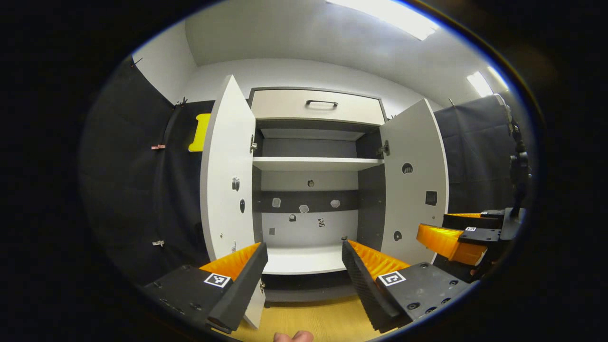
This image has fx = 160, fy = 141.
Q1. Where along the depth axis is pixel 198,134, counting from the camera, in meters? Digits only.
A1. 0.163

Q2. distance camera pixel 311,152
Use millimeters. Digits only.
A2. 170

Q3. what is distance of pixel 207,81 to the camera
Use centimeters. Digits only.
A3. 18.7

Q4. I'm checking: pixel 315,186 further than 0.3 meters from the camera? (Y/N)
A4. N.

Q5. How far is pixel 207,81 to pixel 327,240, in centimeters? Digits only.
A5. 35.6

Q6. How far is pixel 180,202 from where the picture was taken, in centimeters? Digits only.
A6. 15.3

